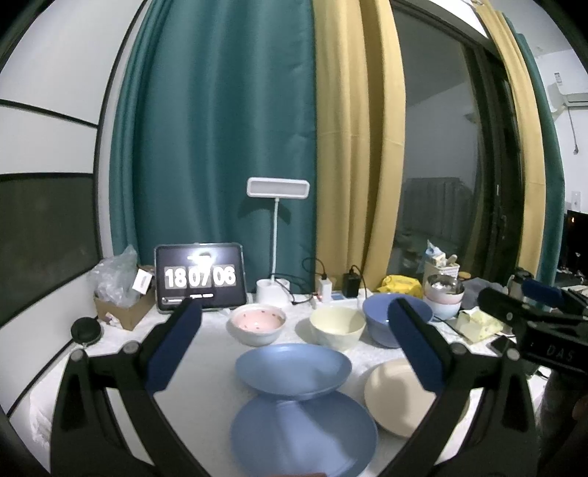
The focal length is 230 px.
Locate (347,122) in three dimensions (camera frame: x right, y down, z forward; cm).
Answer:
(14.1, -29.2, 51.0)

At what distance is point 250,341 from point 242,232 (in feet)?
1.013

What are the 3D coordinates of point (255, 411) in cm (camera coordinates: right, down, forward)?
(-5.4, 25.3, 25.0)

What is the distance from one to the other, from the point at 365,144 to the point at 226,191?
42.0 centimetres

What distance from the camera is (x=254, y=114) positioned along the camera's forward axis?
53.7 centimetres

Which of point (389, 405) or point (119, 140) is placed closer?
point (389, 405)

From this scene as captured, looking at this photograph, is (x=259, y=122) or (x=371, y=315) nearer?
(x=371, y=315)

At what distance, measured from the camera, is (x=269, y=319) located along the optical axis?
49.9cm

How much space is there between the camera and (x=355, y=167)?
609 mm

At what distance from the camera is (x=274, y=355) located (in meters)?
0.372

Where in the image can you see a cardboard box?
(121, 312)

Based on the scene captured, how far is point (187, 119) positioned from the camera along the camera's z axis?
20.46 inches

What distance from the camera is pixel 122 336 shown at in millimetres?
365

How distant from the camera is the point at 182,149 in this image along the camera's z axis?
538mm

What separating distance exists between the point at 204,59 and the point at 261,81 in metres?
0.203

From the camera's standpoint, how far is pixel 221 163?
1.937 ft

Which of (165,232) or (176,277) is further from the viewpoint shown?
(165,232)

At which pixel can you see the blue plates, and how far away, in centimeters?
(294,369), 36.3 centimeters

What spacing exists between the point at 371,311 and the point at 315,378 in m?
0.223
